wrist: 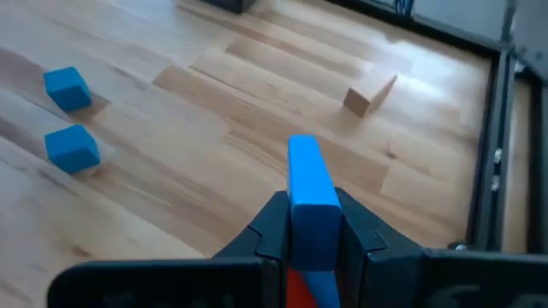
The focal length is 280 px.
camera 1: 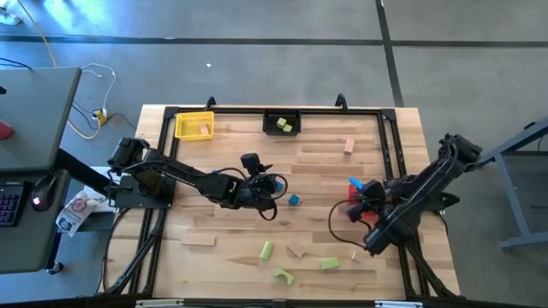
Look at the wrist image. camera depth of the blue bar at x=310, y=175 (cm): 10
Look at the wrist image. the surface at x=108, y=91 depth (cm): 32
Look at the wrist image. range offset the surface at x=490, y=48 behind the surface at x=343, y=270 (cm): 32
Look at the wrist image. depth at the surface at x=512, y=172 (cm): 31
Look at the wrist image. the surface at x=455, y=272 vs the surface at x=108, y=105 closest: surface at x=455, y=272
